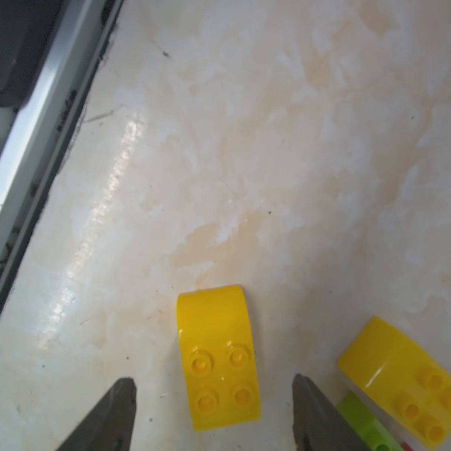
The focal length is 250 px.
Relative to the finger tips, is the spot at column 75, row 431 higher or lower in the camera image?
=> lower
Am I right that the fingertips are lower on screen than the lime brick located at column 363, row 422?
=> no
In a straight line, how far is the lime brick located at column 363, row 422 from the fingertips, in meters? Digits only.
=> 0.080
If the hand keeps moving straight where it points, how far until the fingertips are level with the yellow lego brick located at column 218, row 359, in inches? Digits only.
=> 0.4
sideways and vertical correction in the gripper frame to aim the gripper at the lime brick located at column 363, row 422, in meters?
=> 0.070 to the right; 0.038 down
